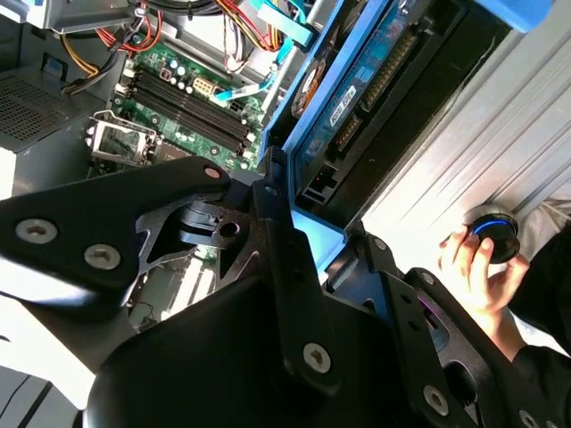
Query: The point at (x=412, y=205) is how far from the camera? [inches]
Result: About 18.2 in from the camera.
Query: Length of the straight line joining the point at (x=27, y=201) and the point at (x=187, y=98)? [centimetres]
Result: Close to 33.9 cm.
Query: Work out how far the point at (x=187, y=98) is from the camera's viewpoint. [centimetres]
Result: The point at (x=187, y=98) sits about 38.1 cm away.
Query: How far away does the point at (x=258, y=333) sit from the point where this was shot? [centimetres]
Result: Around 7.2 cm.
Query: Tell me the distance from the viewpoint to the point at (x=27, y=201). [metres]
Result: 0.069 m from the camera.
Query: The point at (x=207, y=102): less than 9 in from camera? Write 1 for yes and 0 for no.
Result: 0
